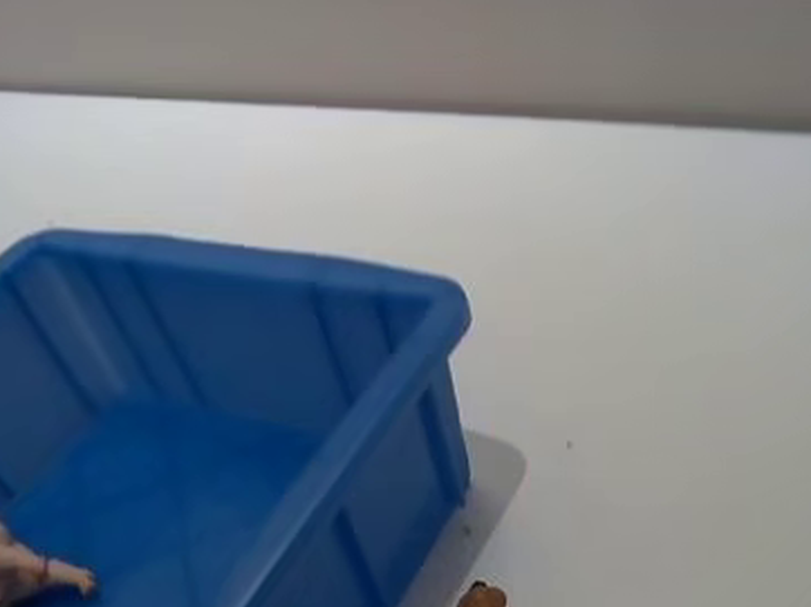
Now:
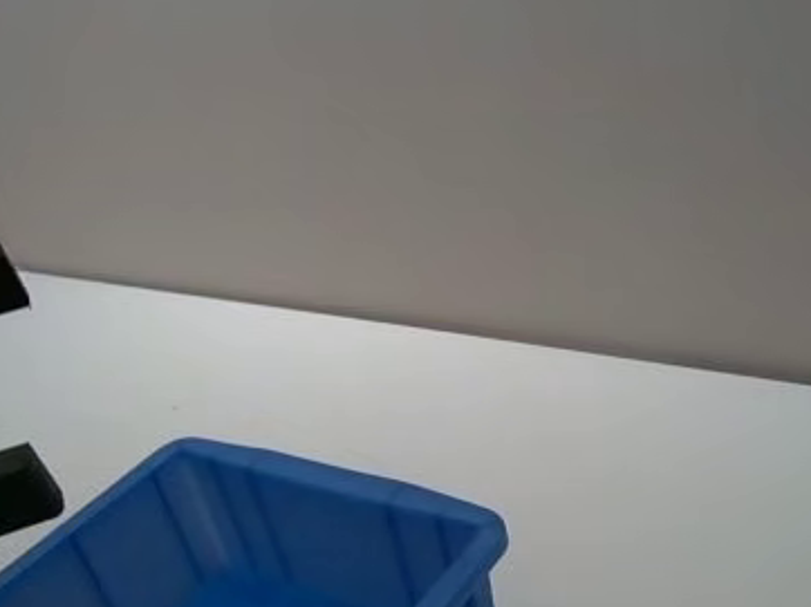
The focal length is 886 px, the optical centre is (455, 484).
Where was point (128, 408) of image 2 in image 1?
out of view
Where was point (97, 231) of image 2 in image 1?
out of view
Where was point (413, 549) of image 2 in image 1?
[348, 344]
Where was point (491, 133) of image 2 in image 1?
out of view
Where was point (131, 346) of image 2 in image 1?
out of view
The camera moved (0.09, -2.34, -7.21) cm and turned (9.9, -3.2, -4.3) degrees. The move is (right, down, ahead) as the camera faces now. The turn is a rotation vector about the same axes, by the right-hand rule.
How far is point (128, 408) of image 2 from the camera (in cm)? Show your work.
In image 1: out of view, so can't triangulate
Depth ≈ 58.8 cm
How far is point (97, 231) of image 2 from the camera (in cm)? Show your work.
In image 1: out of view, so can't triangulate
Depth ≈ 75.0 cm
